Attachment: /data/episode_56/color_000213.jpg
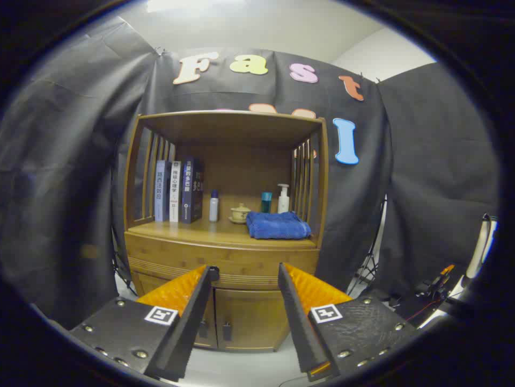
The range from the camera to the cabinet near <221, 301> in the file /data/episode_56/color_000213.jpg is 393 millimeters.
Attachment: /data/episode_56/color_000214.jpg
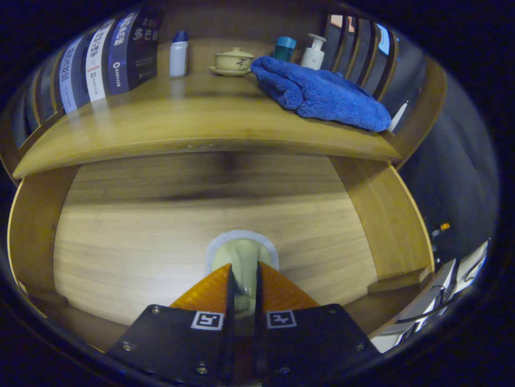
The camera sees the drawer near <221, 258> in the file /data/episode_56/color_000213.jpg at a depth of 395 millimeters.
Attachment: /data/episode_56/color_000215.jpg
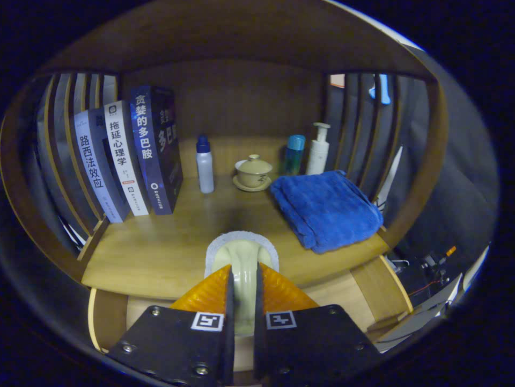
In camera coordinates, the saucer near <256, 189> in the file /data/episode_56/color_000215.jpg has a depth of 379 millimeters.
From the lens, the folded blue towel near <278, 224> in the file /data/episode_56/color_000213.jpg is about 476 millimeters away.
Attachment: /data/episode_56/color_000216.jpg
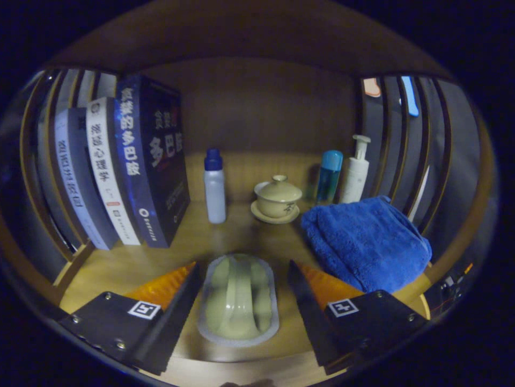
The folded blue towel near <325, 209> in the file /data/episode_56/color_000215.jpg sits 261 millimeters from the camera.
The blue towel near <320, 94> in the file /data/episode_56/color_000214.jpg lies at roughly 137 millimeters from the camera.
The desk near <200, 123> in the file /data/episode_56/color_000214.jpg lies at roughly 131 millimeters from the camera.
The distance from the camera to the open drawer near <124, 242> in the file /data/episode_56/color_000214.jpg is 170 millimeters.
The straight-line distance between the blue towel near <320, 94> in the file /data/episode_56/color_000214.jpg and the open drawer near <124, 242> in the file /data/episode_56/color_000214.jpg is 297 millimeters.
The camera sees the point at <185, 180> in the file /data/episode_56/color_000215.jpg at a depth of 434 millimeters.
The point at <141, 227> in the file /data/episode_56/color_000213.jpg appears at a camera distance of 443 millimeters.
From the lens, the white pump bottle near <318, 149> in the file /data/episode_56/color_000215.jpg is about 398 millimeters away.
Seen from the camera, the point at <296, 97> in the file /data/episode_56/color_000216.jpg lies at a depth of 300 millimeters.
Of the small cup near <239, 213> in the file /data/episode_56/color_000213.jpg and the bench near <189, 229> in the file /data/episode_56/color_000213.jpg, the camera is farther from the small cup.
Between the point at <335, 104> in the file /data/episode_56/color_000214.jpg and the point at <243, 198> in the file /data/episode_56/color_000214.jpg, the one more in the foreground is the point at <335, 104> in the file /data/episode_56/color_000214.jpg.
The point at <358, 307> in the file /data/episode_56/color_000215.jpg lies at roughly 247 millimeters from the camera.
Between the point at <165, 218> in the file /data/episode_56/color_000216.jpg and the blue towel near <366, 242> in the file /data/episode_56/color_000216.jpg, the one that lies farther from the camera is the point at <165, 218> in the file /data/episode_56/color_000216.jpg.
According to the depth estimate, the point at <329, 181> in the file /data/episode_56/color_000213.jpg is 854 millimeters from the camera.
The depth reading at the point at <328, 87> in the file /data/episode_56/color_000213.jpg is 826 millimeters.
